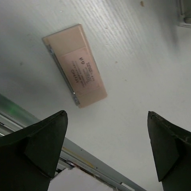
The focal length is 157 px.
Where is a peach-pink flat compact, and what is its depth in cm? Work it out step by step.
Pixel: (74, 65)
Edge pixels: (61, 31), (90, 104)
Size in the image = sqrt((90 - 61)^2 + (104 - 31)^2) = 79 px
True size ≈ 10.5 cm
Distance = focal length * true size / size in the image = 157 * 10.5 / 79 = 20.9 cm
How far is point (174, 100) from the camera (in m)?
0.301
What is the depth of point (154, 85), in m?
0.266
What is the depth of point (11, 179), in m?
0.071
